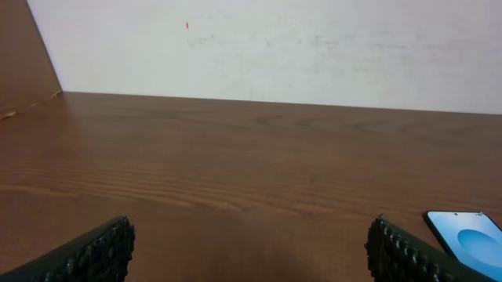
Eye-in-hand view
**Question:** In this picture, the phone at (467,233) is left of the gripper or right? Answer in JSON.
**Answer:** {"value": "right"}

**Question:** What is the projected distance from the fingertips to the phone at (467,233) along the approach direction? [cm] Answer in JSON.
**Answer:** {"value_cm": 14.2}

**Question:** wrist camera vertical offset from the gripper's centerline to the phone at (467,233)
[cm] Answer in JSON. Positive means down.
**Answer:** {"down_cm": 15.0}

